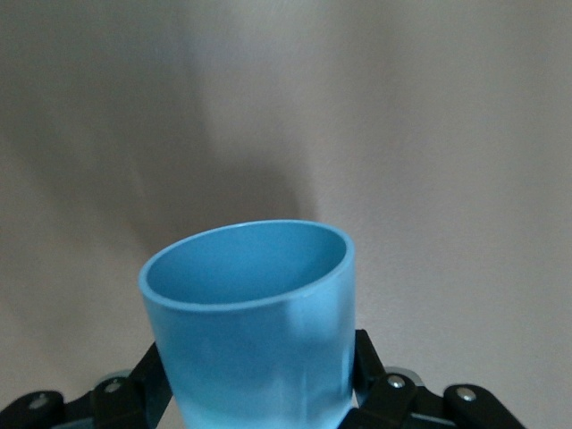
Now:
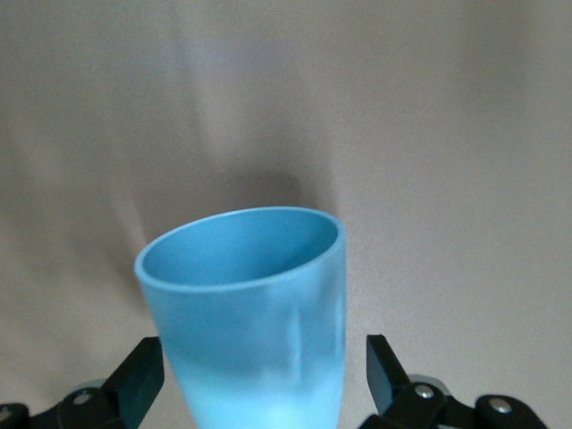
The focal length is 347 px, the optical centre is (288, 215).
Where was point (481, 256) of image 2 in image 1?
[459, 278]
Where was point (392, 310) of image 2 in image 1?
[380, 328]
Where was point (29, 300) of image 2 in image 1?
[63, 316]
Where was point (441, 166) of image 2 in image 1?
[418, 199]
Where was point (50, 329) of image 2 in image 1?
[80, 342]
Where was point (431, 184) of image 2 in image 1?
[409, 215]
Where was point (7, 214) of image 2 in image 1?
[50, 244]
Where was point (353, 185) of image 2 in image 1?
[340, 217]
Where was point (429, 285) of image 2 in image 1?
[412, 305]
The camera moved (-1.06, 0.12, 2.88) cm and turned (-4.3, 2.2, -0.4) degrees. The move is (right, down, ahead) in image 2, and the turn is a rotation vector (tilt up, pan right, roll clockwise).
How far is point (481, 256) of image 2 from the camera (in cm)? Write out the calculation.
In image 1: (459, 278)
Lens distortion: small
Without the rotation = (459, 278) rotated by (4.3, -2.2, 0.4) degrees = (441, 252)
Parallax in x = 441 - 481 = -40 px
Pixels from centre = 441 - 288 = 153 px
Depth = (focal length × move right - pixels from centre × move ahead) / parallax = (347 × (-1.06) - 153 × 2.88) / (-40) = (-367.82 - 440.64) / (-40) = -808.46 / (-40) = 20.2 cm
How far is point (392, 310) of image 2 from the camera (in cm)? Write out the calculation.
In image 1: (380, 328)
Lens distortion: small
Without the rotation = (380, 328) rotated by (4.3, -2.2, 0.4) degrees = (363, 300)
Parallax in x = 363 - 392 = -29 px
Pixels from centre = 363 - 288 = 75 px
Depth = (focal length × move right - pixels from centre × move ahead) / parallax = (347 × (-1.06) - 75 × 2.88) / (-29) = (-367.82 - 216) / (-29) = -583.82 / (-29) = 20.1 cm
